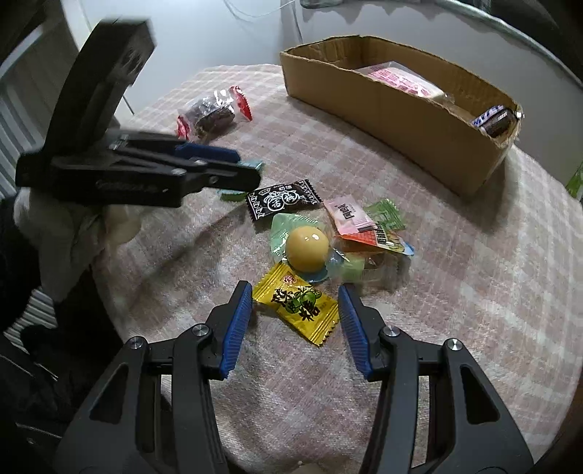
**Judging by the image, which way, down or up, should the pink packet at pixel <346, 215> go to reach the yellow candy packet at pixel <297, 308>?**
down

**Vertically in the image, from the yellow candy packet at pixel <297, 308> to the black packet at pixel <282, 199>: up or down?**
up

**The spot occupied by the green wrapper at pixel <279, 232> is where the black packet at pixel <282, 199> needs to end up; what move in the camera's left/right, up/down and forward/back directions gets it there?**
left: 0.2 cm, down: 2.3 cm, back: 0.4 cm

